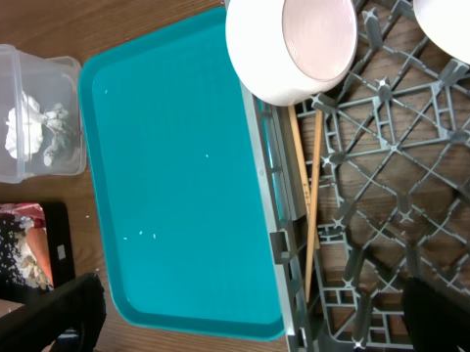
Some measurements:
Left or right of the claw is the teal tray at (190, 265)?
left
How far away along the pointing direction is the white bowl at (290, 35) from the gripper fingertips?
around 18.2cm
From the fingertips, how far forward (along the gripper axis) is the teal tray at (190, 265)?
around 27.8cm
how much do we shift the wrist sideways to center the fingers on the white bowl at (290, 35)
2.6cm right
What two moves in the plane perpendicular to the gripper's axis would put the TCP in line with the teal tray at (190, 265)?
9.0cm left, 22.9cm down
